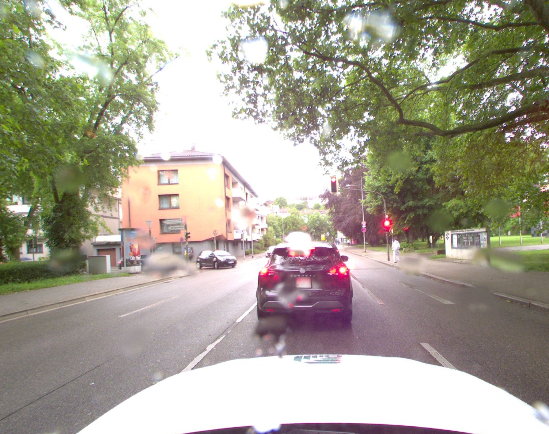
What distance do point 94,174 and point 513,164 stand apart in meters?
23.6

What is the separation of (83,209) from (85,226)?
41.7 inches

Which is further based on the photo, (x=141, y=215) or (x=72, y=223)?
(x=141, y=215)

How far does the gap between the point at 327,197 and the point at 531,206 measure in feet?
157

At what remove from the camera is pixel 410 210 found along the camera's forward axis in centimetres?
3150

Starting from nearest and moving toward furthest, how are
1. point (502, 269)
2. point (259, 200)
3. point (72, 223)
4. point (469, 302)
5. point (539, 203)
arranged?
point (469, 302), point (502, 269), point (539, 203), point (72, 223), point (259, 200)

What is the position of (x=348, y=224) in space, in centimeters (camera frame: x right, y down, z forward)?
(1375, 146, 5298)

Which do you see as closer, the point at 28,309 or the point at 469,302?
the point at 469,302

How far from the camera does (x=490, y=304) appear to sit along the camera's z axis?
20.7 feet

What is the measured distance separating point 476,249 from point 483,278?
7.30m

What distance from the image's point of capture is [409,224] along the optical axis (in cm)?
3128

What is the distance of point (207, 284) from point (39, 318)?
18.5 ft

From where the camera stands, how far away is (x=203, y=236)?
3519 cm

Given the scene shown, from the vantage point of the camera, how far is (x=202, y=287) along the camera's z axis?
12219 mm

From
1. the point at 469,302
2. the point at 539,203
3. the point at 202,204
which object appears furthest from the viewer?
the point at 202,204

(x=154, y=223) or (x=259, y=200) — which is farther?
(x=259, y=200)

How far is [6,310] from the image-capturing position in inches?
356

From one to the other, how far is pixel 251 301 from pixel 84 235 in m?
16.8

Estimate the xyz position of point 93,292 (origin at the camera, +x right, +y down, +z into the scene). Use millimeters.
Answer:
(-6576, 2817, 11777)

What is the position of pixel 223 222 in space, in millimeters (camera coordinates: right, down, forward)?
(-5633, 716, 35719)

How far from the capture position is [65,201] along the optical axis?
763 inches

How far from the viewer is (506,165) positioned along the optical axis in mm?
15778

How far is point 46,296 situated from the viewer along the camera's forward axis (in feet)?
37.0
